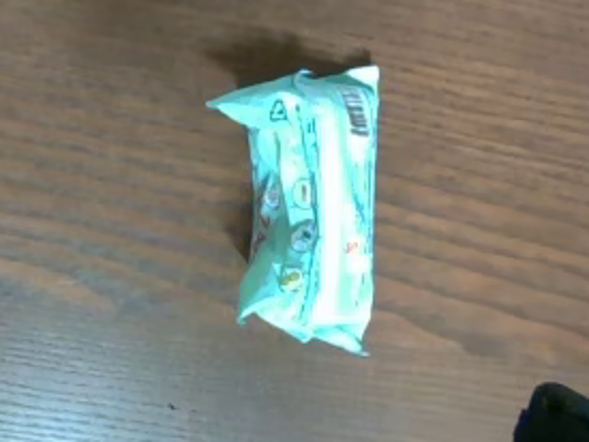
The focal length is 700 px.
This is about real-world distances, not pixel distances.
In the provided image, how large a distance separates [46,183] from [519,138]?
224 millimetres

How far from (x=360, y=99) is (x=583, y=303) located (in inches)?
5.87

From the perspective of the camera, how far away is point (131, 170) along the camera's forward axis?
310 mm

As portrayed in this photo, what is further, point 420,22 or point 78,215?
point 420,22

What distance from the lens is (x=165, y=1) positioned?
0.313 m

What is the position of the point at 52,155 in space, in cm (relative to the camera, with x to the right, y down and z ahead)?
(-11.0, -2.9, 30.2)

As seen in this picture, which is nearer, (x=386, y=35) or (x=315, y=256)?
(x=315, y=256)

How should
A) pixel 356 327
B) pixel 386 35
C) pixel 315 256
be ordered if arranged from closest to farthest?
pixel 315 256
pixel 356 327
pixel 386 35

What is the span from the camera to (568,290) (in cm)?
35.6

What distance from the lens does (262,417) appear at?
1.064ft

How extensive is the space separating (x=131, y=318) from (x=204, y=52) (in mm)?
127

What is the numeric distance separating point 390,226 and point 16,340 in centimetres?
18.0

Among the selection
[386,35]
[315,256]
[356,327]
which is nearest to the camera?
[315,256]

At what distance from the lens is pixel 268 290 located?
27.9 centimetres

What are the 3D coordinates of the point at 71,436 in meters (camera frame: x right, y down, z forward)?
(-0.100, 0.097, 0.305)

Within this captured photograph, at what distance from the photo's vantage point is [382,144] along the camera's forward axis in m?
0.336

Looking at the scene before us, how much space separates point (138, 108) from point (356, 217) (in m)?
0.109

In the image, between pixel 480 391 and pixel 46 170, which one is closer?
pixel 46 170

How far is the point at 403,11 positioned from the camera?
0.338 m

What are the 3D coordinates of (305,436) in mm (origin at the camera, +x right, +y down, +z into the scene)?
(3, 98, 329)

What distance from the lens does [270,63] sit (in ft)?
1.064

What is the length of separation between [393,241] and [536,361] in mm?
88

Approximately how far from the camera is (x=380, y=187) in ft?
1.102
